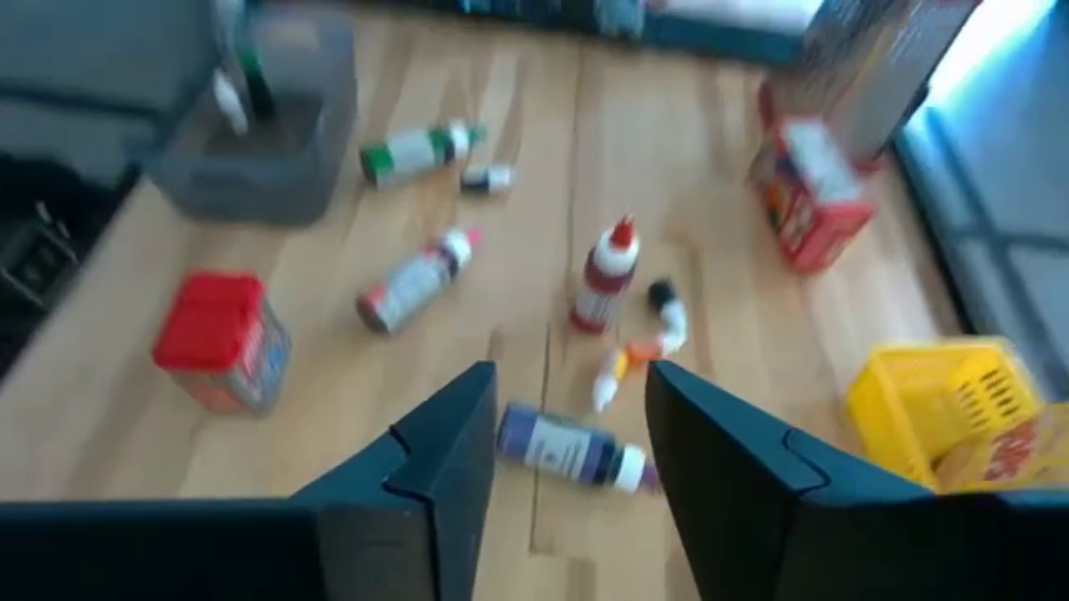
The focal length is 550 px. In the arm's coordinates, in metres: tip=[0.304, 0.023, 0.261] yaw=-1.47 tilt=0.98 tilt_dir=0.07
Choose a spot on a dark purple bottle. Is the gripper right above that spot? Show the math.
Dark purple bottle: at (568, 449)
Where the gripper would land: (523, 584)
Offset right in the image: about 0.026 m
Offset up in the image: about 0.073 m
Image right, in the arm's axes = (cos(yaw), sin(yaw)) = (cos(-1.47), sin(-1.47)) = (0.101, -0.995)
Image up, in the arm's axes = (-sin(yaw), cos(yaw)) = (0.995, 0.101)
Move = offset right * image right + offset up * image up = 0.026 * (0.101, -0.995) + 0.073 * (0.995, 0.101) = (0.075, -0.018) m
Target = tip + move = (0.304, 0.023) + (0.075, -0.018) = (0.379, 0.005) m
Length of the move = sqrt(0.075^2 + (-0.018)^2) = 0.077 m
Lined up (within 0.02 m)? 0.077 >= 0.02, so no
